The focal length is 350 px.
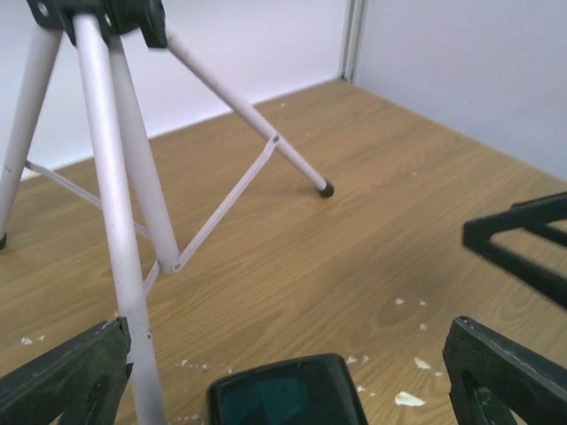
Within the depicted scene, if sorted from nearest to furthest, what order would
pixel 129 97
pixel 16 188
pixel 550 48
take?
pixel 129 97 < pixel 16 188 < pixel 550 48

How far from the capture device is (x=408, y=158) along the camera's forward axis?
520 mm

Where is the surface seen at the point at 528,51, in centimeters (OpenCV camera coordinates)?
(35.8, -23.9, 50.0)

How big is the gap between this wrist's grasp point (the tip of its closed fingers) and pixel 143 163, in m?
0.184

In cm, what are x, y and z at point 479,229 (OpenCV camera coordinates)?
(10.5, 0.7, 18.4)

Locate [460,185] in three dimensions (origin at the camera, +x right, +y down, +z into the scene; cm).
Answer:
(24.4, -4.2, 47.4)

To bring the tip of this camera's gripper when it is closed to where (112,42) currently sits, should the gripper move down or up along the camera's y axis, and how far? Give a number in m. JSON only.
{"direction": "up", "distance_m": 0.124}

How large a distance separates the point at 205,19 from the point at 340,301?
457 millimetres

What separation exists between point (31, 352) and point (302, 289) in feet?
0.798

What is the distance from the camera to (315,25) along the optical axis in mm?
659

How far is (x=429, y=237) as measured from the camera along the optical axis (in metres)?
0.400

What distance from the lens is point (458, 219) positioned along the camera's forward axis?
42.4 centimetres

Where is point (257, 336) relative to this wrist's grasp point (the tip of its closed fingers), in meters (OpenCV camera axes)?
(-0.023, 0.073, 0.212)

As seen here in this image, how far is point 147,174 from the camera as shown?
0.793ft

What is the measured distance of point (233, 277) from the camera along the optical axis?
354 mm

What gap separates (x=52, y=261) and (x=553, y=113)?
2.247 ft

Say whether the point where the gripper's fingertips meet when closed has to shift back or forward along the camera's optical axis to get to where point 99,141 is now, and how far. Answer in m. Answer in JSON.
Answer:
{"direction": "forward", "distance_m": 0.065}

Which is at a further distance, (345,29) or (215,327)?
(345,29)

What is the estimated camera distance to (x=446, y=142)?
0.557 m

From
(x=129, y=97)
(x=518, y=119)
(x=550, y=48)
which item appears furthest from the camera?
(x=518, y=119)

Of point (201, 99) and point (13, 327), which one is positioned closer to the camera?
point (13, 327)

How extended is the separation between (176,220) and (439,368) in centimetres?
31.1

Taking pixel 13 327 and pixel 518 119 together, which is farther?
pixel 518 119

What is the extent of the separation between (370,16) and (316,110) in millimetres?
243

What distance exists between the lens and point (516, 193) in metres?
0.463

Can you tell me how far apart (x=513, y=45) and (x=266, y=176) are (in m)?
0.419

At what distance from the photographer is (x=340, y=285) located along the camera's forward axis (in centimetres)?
34.9
